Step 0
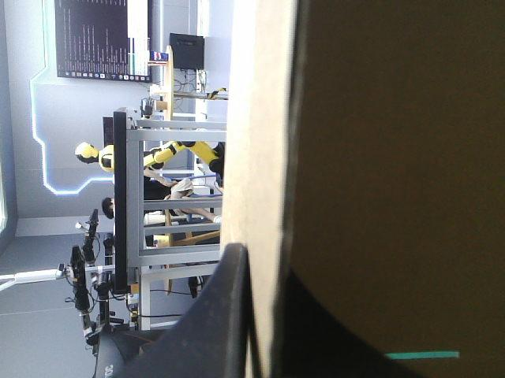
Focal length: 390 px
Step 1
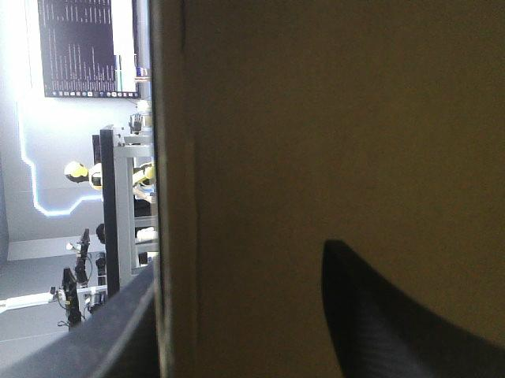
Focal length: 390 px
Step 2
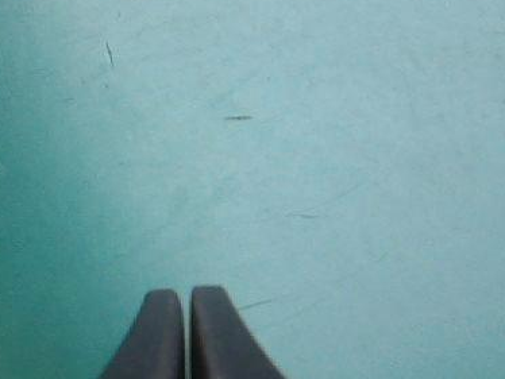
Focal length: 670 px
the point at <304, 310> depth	0.193 metres
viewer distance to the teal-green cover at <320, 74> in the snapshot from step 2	0.210 metres
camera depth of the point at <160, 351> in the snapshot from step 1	0.092 metres
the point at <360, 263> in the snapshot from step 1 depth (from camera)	0.099 metres
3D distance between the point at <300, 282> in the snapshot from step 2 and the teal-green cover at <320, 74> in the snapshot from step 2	0.065 metres
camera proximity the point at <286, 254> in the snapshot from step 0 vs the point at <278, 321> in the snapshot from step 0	The point at <278, 321> in the snapshot from step 0
